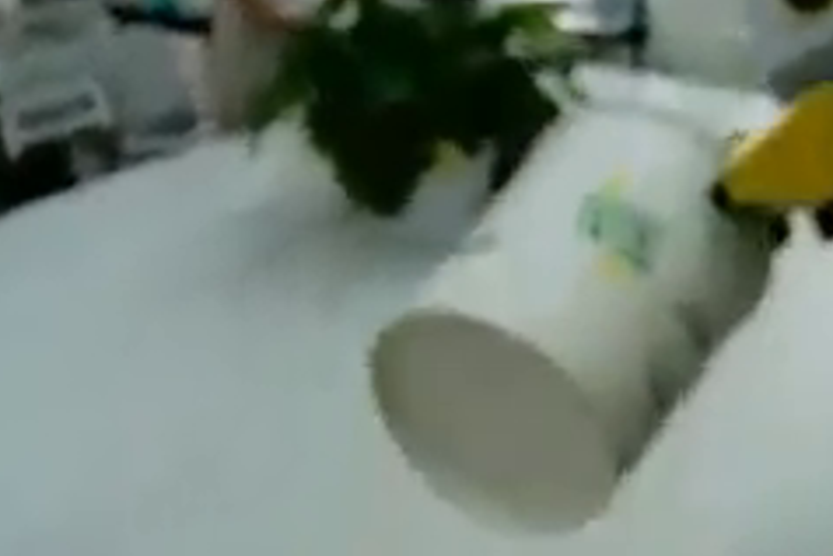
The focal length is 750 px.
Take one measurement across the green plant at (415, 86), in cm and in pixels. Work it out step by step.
Actual size ≈ 24.9 cm
Opposite edges: (344, 185), (475, 4)
Size in pixels = √((475 − 344)² + (185 − 4)²) = 223 px
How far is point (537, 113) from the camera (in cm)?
77.8
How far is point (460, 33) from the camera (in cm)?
76.8
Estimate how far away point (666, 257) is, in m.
0.142
